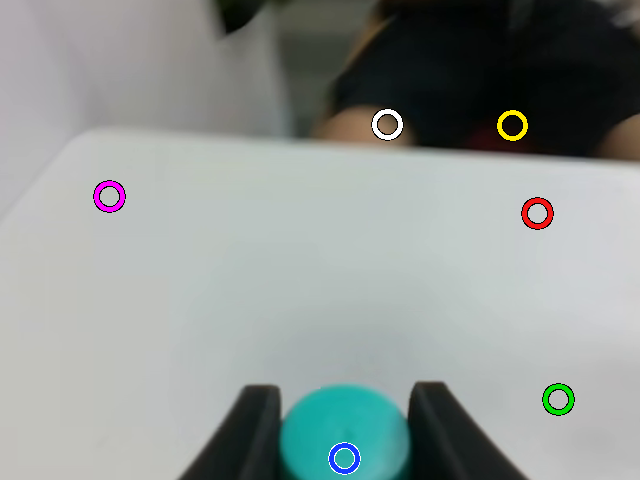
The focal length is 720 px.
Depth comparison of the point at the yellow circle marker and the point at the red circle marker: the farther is the point at the yellow circle marker.
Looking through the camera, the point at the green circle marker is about 464 millimeters away.
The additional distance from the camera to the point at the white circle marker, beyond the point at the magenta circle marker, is 273 millimeters.
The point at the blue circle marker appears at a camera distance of 103 millimeters.
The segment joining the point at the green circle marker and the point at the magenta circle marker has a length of 457 millimeters.
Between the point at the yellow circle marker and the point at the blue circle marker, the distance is 1060 millimeters.
